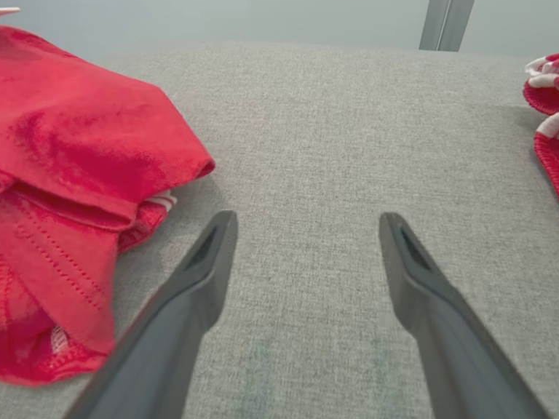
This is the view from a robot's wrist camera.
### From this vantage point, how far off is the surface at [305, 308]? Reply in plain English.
Depth: 15.7 centimetres.

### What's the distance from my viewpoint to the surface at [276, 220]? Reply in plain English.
About 19.0 centimetres.

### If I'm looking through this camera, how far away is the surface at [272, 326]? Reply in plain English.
About 15.3 centimetres from the camera.

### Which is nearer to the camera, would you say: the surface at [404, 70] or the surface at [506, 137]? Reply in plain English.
That would be the surface at [506, 137].

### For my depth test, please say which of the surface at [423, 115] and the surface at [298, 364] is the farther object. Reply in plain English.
I'd go with the surface at [423, 115].

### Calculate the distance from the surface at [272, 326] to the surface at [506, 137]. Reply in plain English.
Around 19.6 centimetres.

